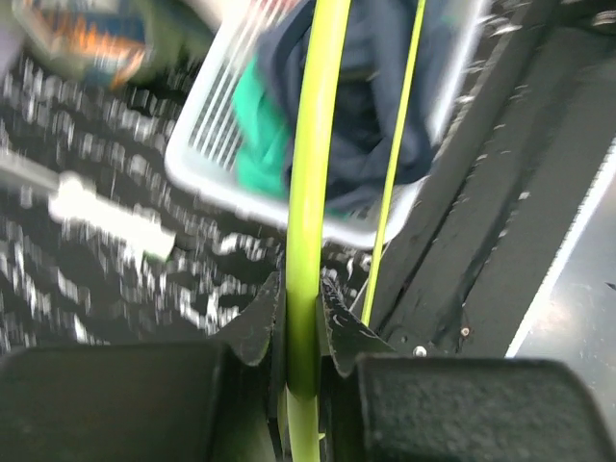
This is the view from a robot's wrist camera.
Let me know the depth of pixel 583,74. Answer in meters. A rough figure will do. 0.43 meters
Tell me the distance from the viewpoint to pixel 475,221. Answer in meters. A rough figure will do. 0.42 meters
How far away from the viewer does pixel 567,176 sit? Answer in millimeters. 412 millimeters
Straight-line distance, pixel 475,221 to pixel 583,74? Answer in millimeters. 215 millimeters
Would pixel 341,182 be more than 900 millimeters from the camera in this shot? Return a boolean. False
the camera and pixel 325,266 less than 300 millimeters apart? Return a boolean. False
